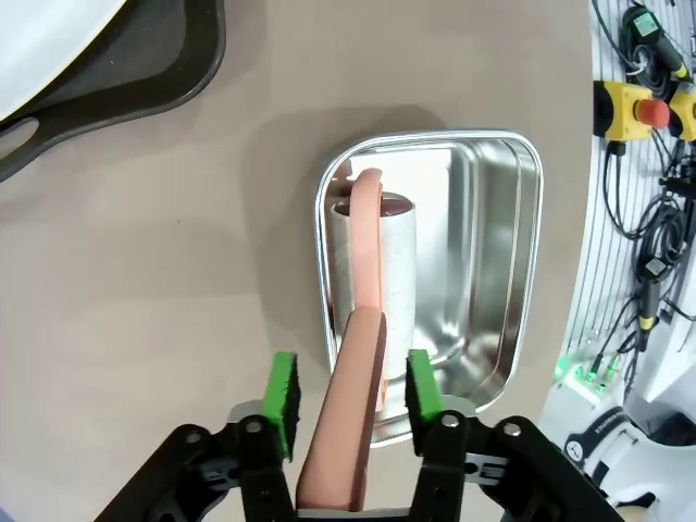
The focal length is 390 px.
Hey, which is nearer the camera, point 124,504 or point 150,103? point 124,504
Let me know the depth of the white roller at 402,262. [centimeters] Roughly is fine. Just the number. 20
Give me the depth of the steel pan at 489,273. [centimeters] Roughly is fine. Just the number. 25
Give me the range from the camera to point 364,14. [centimeters] Roughly is fine. Just the number. 19
What's the distance to point 631,305 from the camera position? [centimeters] Roughly is fine. Just the number. 62
What's the camera depth reading for point 595,348? [centimeters] Roughly is fine. Just the number. 61
What depth would a depth sensor at the camera report for point 628,445? [centimeters] Roughly is fine. Just the number. 45
